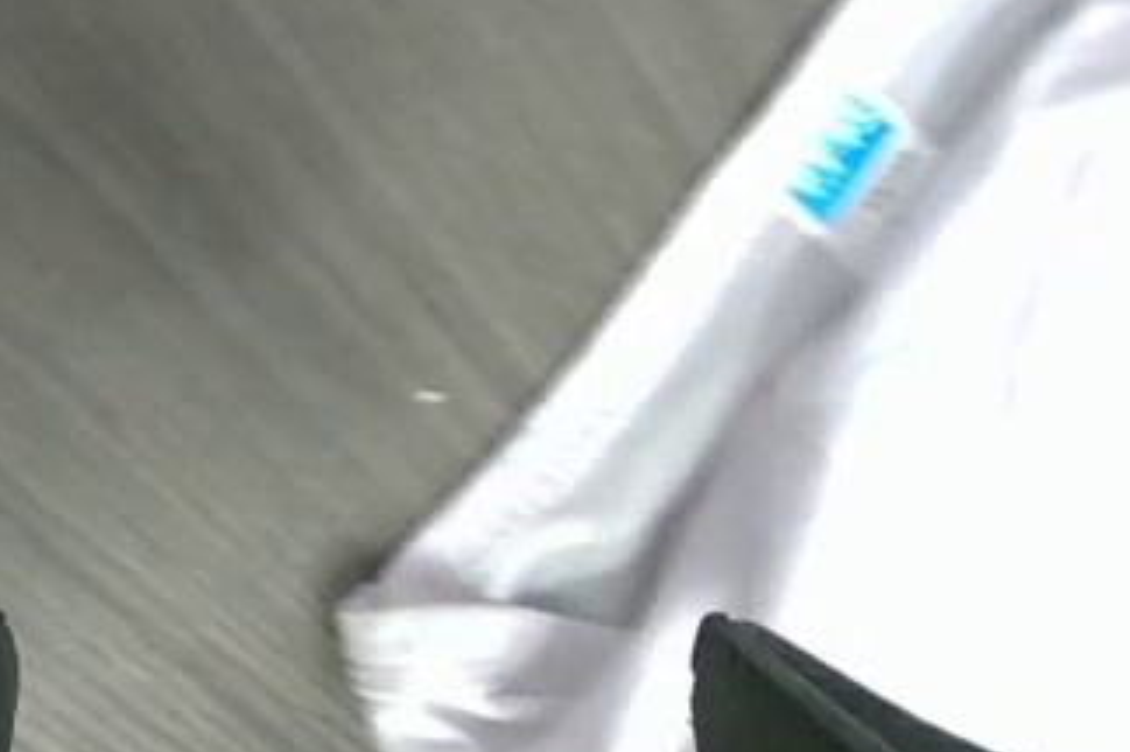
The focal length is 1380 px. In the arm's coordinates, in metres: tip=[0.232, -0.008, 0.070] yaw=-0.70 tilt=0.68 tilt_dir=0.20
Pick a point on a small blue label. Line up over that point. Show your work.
Small blue label: pixel (862, 134)
Going straight down, the gripper lands at: (166, 462)
Offset right in the picture ≈ 0.123 m
Offset up in the picture ≈ 0.041 m
Picture right, in the arm's axes = (cos(yaw), sin(yaw)) = (cos(-0.70), sin(-0.70)) = (0.765, -0.644)
Picture up, in the arm's axes = (-sin(yaw), cos(yaw)) = (0.644, 0.765)
Move = offset right · picture right + offset up · picture up = 0.123 · (0.765, -0.644) + 0.041 · (0.644, 0.765) = (0.120, -0.048) m
Goal = tip + move = (0.232, -0.008) + (0.120, -0.048) = (0.352, -0.056) m
Length of the move = √(0.120² + (-0.048)²) = 0.129 m
Lined up before moving (within 0.02 m)? 0.129 ≥ 0.02, so no
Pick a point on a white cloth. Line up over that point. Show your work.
White cloth: pixel (1096, 442)
Going straight down, the gripper lands at: (166, 462)
Offset right in the picture ≈ 0.201 m
Offset up in the picture ≈ -0.026 m
Picture right, in the arm's axes = (cos(yaw), sin(yaw)) = (cos(-0.70), sin(-0.70)) = (0.765, -0.644)
Picture up, in the arm's axes = (-sin(yaw), cos(yaw)) = (0.644, 0.765)
Move = offset right · picture right + offset up · picture up = 0.201 · (0.765, -0.644) + (-0.026) · (0.644, 0.765) = (0.137, -0.149) m
Goal = tip + move = (0.232, -0.008) + (0.137, -0.149) = (0.369, -0.157) m
Length of the move = √(0.137² + (-0.149)²) = 0.202 m
Lined up before moving (within 0.02 m)? 0.202 ≥ 0.02, so no
